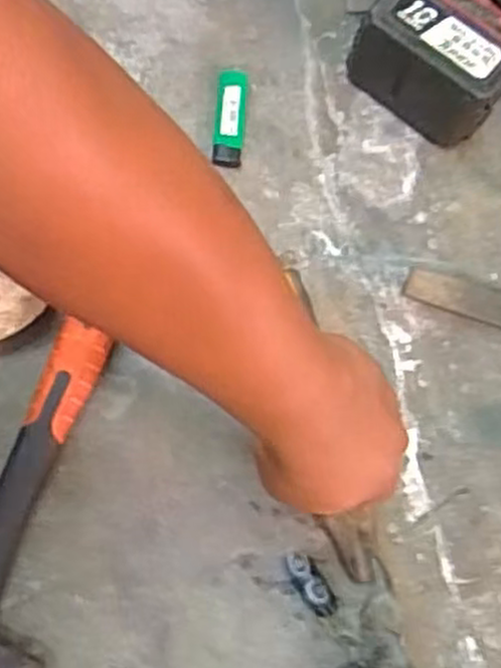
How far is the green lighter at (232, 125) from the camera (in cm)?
61.4
